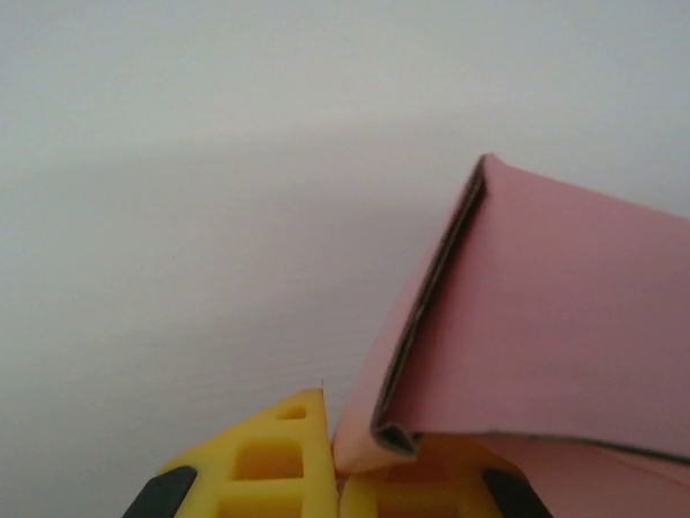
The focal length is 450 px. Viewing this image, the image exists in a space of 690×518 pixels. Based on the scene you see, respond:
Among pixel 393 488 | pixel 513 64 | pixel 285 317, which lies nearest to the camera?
pixel 393 488

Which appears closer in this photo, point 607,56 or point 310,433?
point 310,433

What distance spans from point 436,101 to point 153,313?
16.6cm

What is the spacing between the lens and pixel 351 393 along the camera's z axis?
0.509 ft

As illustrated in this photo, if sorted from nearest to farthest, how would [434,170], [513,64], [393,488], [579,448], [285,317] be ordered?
1. [393,488]
2. [579,448]
3. [285,317]
4. [434,170]
5. [513,64]

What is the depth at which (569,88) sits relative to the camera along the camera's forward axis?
0.233 metres

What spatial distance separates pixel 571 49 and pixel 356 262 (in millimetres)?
182

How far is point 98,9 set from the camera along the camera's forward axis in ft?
0.826

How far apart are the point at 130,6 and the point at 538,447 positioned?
29.9 centimetres

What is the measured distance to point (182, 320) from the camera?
0.166 metres

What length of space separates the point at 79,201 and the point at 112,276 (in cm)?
4.2

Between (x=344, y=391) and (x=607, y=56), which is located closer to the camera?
(x=344, y=391)

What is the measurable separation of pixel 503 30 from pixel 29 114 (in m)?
0.255

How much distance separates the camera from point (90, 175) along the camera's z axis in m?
0.196

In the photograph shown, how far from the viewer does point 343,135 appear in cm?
21.3

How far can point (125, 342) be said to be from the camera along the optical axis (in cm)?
16.1

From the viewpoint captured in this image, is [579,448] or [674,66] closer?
[579,448]

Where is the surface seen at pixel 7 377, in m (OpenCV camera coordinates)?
(-0.118, 0.042, 0.154)

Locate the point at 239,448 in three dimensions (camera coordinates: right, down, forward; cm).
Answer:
(-1.7, 3.0, 7.0)

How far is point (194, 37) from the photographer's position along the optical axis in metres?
0.243

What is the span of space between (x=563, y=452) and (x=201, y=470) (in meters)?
0.123

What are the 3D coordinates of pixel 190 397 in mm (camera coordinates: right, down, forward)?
(-53, 48, 153)

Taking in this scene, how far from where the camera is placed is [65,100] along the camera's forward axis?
21.8cm
